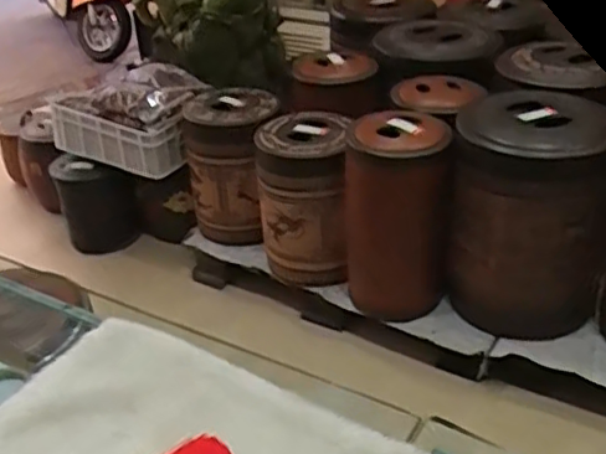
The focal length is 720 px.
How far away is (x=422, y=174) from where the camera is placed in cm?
170.8

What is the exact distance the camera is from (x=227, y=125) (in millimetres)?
2070

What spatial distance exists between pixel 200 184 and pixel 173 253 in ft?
1.06

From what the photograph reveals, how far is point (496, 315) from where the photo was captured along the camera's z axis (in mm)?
1790

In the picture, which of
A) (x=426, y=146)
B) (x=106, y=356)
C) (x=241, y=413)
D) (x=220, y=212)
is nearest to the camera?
(x=241, y=413)

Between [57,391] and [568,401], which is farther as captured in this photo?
[568,401]

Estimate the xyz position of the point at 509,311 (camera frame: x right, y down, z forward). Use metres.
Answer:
(0.514, 0.212, 1.774)

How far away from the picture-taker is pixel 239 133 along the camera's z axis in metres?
2.15

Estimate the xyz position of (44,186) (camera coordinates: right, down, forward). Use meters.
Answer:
(-0.947, -0.148, 2.667)

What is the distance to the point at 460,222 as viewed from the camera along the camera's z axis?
169.7 cm

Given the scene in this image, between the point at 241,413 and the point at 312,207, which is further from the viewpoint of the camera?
the point at 312,207

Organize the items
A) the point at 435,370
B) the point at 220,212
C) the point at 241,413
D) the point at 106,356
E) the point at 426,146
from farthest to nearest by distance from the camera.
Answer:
1. the point at 220,212
2. the point at 435,370
3. the point at 426,146
4. the point at 106,356
5. the point at 241,413

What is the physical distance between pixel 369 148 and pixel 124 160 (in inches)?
37.57

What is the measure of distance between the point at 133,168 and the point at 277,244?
572mm

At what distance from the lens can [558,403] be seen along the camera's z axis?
1739mm

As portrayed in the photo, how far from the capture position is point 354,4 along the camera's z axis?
2.63 m

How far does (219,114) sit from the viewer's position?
2.04 metres

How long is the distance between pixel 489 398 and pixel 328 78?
1.02 m

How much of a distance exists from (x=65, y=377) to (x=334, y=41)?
2208 mm

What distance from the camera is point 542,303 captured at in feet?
5.78

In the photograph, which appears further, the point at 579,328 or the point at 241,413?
the point at 579,328

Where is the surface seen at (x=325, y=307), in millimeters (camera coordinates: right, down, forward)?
(66, 230, 2062)

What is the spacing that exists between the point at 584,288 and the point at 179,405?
1371 mm
